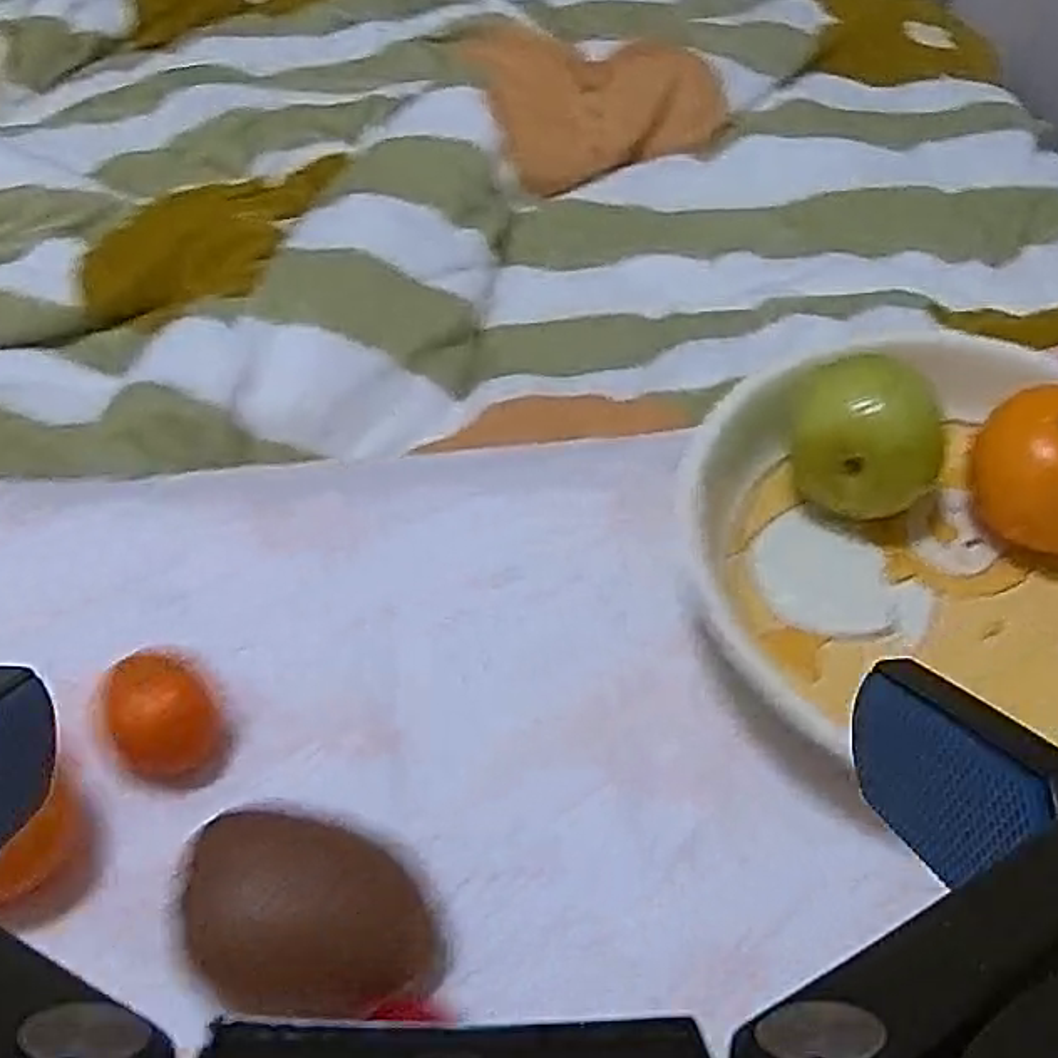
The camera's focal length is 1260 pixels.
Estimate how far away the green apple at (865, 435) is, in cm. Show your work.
Physical size ≈ 5.7 cm
Opposite edges: (856, 351), (875, 528)
Size in pixels = √((875 - 856)² + (528 - 351)²) = 178 px
Distance from the camera = focal length · physical size / size in pixels = 1260 · 5.7 / 178 = 40.3 cm
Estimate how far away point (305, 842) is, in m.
0.281
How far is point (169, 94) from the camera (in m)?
1.012
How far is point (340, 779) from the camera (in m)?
0.338
